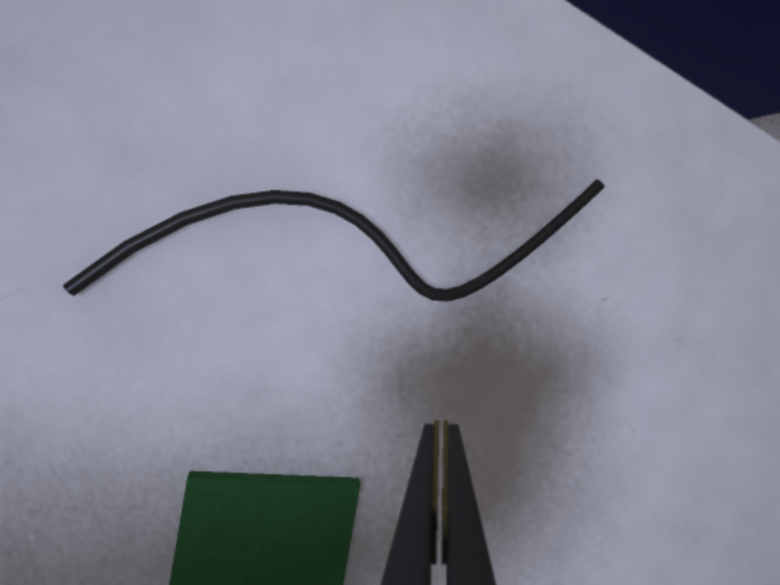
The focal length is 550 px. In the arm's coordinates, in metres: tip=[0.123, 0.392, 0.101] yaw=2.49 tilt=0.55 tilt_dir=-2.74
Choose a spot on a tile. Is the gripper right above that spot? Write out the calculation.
Tile: at (265, 530)
Going straight down, the gripper lands at: (348, 313)
Error right in the picture ~ -0.039 m
Error up in the picture ~ -0.100 m
Picture right, in the arm's axes = (cos(yaw), sin(yaw)) = (cos(2.49), sin(2.49)) = (-0.795, 0.606)
Picture up, in the arm's axes = (-sin(yaw), cos(yaw)) = (-0.606, -0.795)
Move = error right * picture right + error up * picture up = -0.039 * (-0.795, 0.606) + (-0.100) * (-0.606, -0.795) = (0.092, 0.056) m
Target = tip + move = (0.123, 0.392) + (0.092, 0.056) = (0.215, 0.448) m
Length of the move = sqrt(0.092**2 + 0.056**2) = 0.108 m
Lined up (within 0.02 m)? 0.108 >= 0.02, so no
